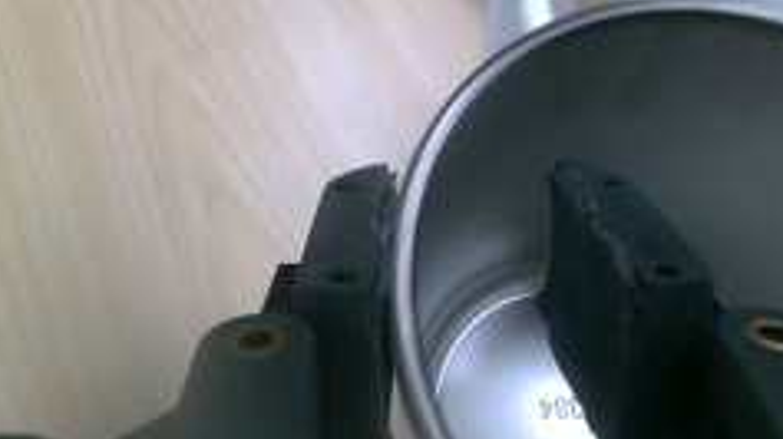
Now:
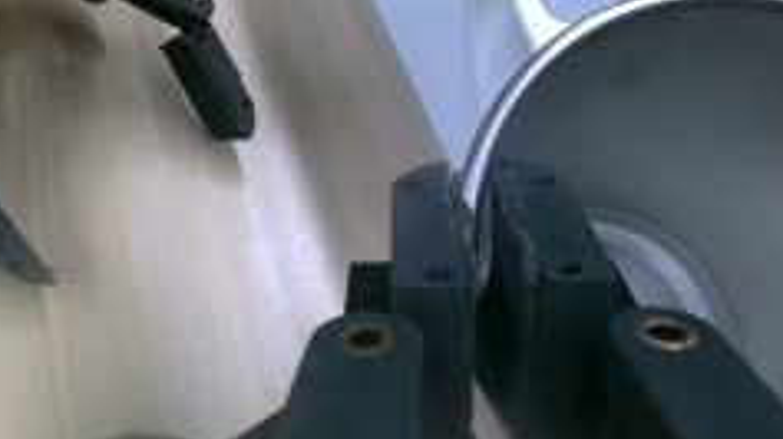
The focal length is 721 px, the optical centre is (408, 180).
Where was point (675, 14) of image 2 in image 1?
moved
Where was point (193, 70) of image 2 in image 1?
out of view
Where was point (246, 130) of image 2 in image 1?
out of view
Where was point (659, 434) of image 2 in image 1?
on the gripper
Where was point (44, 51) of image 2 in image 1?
out of view
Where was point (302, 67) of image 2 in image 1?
out of view
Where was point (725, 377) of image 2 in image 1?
on the gripper
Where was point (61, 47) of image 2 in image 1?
out of view
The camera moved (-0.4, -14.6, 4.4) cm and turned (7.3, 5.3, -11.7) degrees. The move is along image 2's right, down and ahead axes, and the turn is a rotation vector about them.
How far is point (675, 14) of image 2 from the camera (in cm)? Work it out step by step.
In image 1: it moved, so can't triangulate
Estimated depth ≈ 12.6 cm
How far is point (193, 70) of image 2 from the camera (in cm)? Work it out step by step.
In image 1: out of view, so can't triangulate
Estimated depth ≈ 24.8 cm
